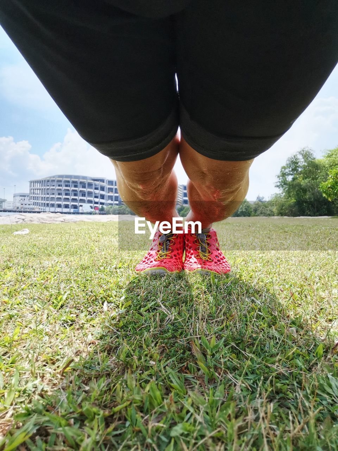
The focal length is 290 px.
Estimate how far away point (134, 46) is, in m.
0.298
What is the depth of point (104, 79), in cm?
30.5
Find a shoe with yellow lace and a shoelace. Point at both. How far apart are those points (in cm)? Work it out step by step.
Shoe with yellow lace: pixel (204, 253), depth ≈ 62.6 cm
Shoelace: pixel (164, 246), depth ≈ 63.3 cm
Gap in the image plane ≈ 8.6 cm
Depth gap = 63.3 − 62.6 = 0.7 cm
Straight-line distance = √(gap in the image plane² + depth gap²) = √(8.6² + 0.7²) = 8.6 cm
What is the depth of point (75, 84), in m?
0.306
